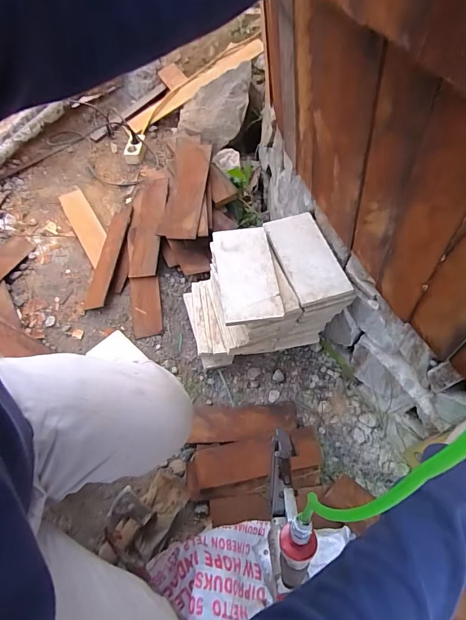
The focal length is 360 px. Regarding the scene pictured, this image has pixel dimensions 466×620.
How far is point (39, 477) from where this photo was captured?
0.423 metres

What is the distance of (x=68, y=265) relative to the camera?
1.060m

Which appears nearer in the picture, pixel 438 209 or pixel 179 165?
pixel 438 209

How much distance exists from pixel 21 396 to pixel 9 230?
2.966 ft

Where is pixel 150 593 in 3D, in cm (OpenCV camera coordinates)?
(-9.8, 33.8, 40.5)

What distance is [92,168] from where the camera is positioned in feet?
4.222

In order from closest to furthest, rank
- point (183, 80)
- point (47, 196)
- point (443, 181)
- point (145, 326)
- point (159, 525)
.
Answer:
1. point (443, 181)
2. point (159, 525)
3. point (145, 326)
4. point (47, 196)
5. point (183, 80)

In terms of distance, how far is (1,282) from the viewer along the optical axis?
1007mm

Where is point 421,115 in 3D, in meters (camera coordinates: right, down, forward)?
(0.179, -0.184, 0.369)

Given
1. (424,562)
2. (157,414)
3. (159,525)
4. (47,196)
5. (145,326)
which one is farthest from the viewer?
(47,196)

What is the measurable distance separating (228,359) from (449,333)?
0.459 meters

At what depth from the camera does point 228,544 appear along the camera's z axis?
1.853 ft

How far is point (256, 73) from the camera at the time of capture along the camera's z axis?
1.523 metres

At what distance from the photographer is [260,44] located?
141.5cm

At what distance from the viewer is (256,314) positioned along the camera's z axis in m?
0.607

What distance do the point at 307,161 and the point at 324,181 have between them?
0.297 ft

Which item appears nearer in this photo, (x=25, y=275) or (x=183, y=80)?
(x=25, y=275)

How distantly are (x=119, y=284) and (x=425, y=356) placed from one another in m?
0.749

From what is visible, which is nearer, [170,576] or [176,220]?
[170,576]

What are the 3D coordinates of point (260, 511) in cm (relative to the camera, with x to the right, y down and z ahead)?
(5.1, 37.8, 65.5)

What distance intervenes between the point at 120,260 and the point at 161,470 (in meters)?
0.579

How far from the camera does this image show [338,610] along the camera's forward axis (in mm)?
261

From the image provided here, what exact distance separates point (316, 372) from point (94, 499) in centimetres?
53.6
